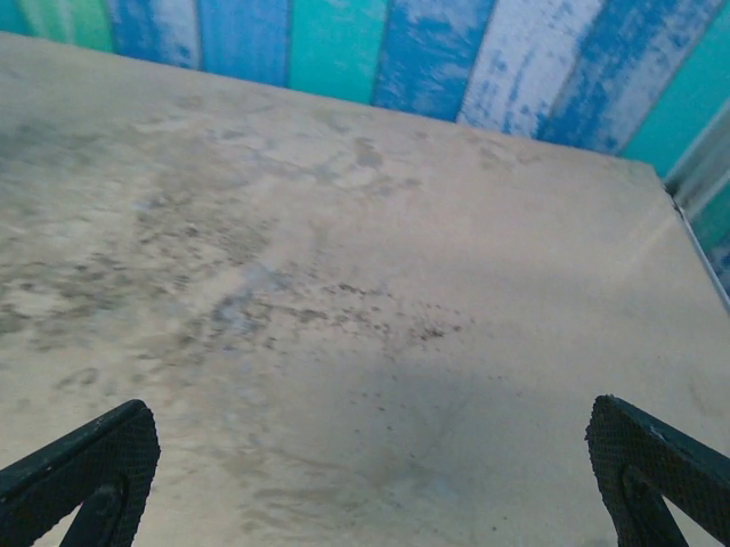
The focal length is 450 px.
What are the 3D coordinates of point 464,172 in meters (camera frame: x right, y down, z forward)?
(0.095, -0.093, 0.424)

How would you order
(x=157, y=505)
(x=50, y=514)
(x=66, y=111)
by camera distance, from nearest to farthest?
(x=50, y=514) < (x=157, y=505) < (x=66, y=111)

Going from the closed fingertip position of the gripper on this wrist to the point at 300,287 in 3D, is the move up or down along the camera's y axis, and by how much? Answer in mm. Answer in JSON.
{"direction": "up", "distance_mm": 21}

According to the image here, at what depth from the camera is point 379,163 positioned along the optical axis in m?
0.413

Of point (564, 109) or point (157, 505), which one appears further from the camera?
point (564, 109)

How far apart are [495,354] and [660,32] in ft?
1.163

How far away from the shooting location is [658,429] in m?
0.075

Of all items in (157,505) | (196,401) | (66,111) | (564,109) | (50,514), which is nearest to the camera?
(50,514)

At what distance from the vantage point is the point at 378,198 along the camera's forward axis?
0.379 metres

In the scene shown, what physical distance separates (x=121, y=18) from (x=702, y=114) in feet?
2.006

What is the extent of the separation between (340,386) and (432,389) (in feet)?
0.185

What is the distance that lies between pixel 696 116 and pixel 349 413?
18.76 inches

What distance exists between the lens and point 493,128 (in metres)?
0.499

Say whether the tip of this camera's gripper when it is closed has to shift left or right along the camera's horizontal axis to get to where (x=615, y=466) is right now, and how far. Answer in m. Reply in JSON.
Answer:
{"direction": "right", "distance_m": 0.047}

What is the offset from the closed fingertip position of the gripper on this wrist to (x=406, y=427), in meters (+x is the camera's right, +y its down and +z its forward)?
(0.022, 0.056, 0.157)

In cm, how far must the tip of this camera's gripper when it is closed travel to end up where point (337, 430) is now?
16.1

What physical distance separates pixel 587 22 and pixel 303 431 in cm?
43.4

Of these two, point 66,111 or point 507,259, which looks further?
point 66,111

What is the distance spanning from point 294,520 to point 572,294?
25.2 cm

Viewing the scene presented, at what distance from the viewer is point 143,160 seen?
366 millimetres

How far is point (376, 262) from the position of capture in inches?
13.07

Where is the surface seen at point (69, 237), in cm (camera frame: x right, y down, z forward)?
(-20.3, -2.3, 30.3)

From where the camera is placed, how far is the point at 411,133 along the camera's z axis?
0.455 metres

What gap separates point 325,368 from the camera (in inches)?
10.59

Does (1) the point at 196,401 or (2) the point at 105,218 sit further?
(2) the point at 105,218

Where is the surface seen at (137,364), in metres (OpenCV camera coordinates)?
(-0.129, 0.053, 0.252)

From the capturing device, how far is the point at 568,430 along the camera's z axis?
267 mm
